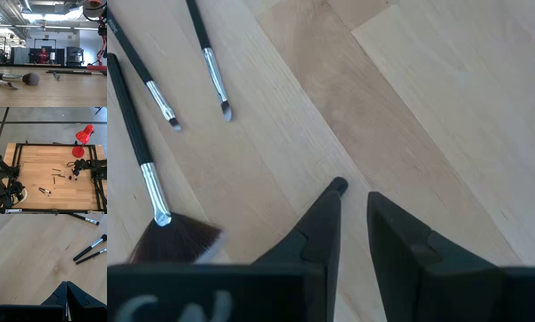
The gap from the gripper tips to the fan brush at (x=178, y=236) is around 122 mm.
